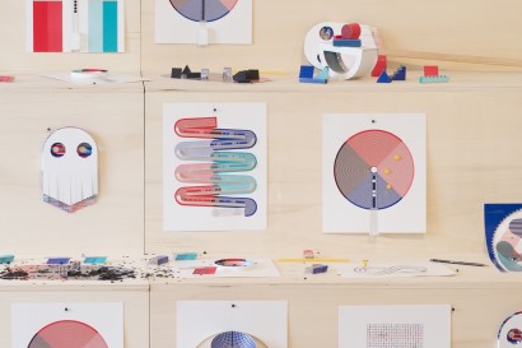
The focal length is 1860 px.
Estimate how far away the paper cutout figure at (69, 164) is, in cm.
419.5
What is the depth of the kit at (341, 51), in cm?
434.9
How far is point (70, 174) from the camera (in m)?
4.180
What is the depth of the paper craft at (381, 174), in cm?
381.7
